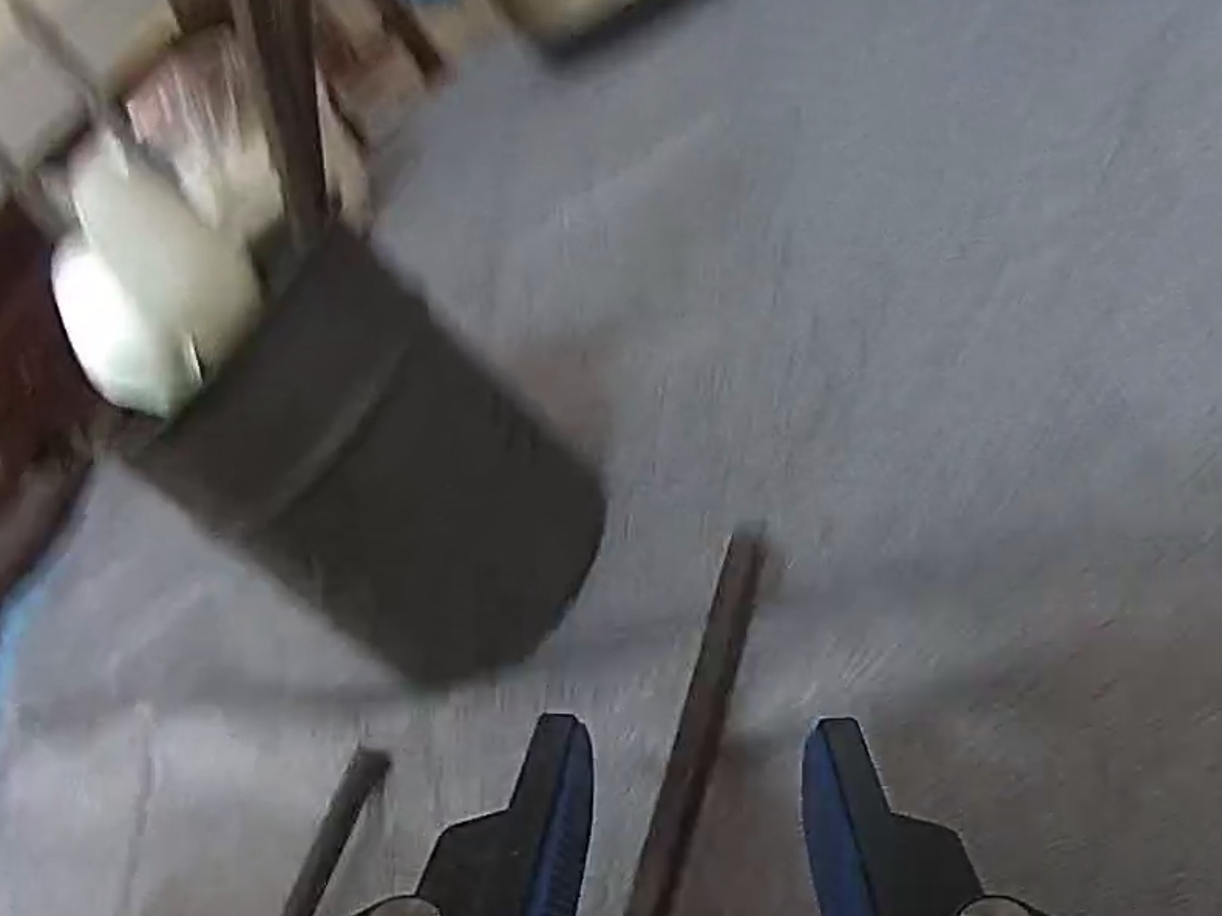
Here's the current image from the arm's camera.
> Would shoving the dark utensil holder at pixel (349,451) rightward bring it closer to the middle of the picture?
yes
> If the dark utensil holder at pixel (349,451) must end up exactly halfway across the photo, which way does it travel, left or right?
right
